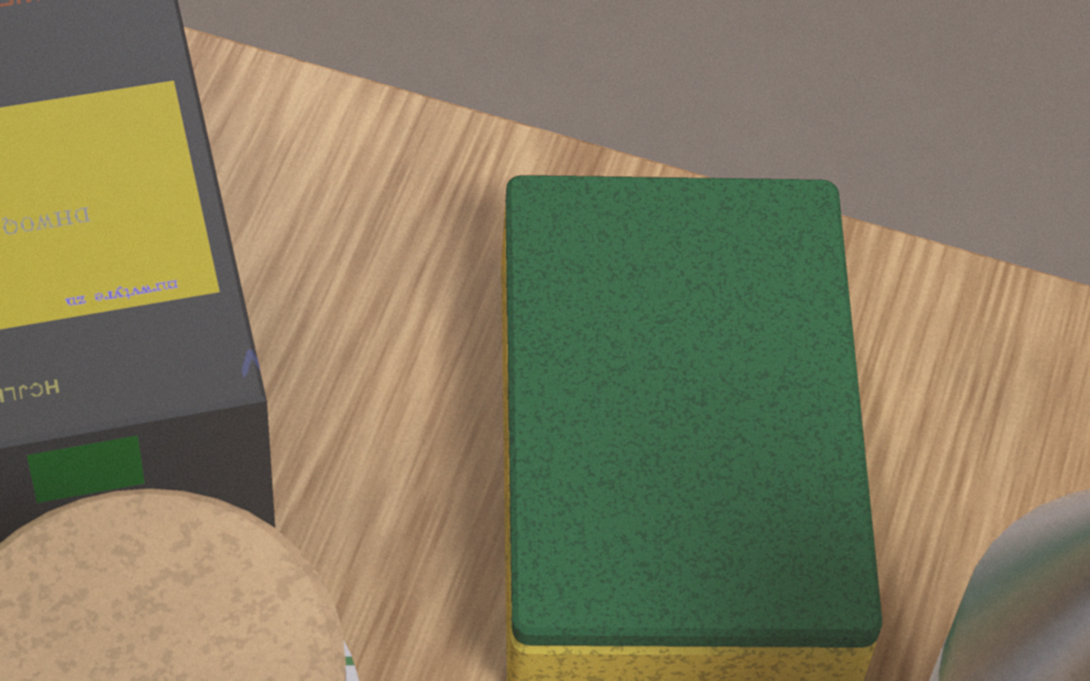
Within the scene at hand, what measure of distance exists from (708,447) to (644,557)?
0.026m

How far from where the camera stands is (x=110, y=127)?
1.493ft

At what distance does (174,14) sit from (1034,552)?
0.193 meters

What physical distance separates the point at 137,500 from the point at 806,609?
13.3 cm

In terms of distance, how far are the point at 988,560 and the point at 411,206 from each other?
0.196m

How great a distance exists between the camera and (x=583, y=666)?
0.463 meters

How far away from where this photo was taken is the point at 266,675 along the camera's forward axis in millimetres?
362

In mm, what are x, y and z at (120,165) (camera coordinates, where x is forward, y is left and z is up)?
(451, 72, 30)

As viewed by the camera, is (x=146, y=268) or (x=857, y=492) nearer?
(x=146, y=268)

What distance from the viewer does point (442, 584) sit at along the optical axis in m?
0.488

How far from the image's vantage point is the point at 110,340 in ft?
1.414

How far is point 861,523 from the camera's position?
46.8 centimetres

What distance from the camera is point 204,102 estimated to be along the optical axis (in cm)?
54.7

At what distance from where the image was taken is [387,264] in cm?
52.7

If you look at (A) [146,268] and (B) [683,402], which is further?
(B) [683,402]

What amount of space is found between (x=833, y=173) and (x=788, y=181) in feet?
2.820

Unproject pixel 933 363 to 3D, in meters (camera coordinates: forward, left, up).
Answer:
(0.520, -0.076, -0.004)

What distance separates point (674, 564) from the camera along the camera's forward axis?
1.513ft

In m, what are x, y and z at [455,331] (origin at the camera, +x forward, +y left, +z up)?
(0.519, 0.018, 0.002)

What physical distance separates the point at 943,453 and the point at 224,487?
14.4cm
